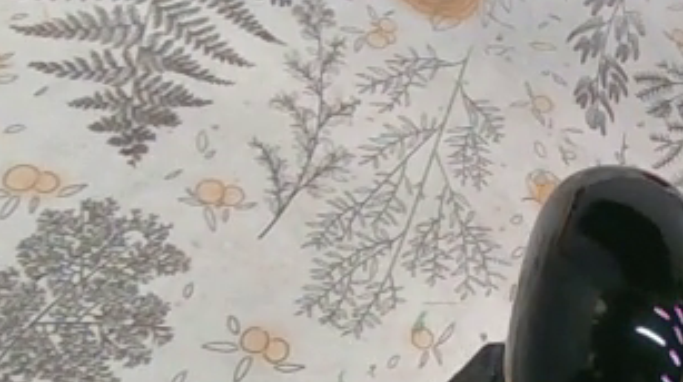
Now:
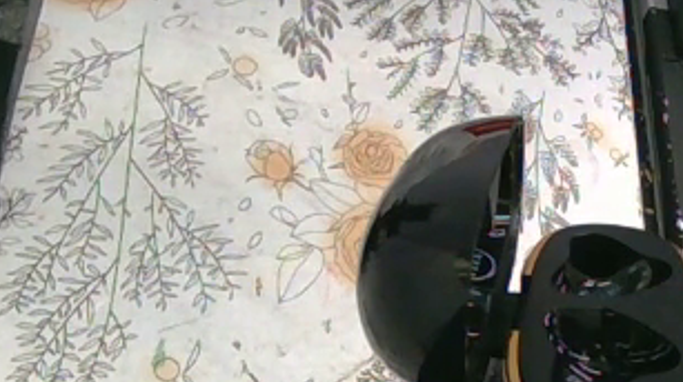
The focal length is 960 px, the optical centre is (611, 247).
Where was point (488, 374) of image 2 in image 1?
on the gripper
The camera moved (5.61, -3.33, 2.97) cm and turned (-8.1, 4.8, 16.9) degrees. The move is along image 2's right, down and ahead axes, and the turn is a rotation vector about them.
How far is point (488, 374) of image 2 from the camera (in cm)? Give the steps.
Match in image 1: it moves with the camera, so can't triangulate
Depth ~ 11.2 cm
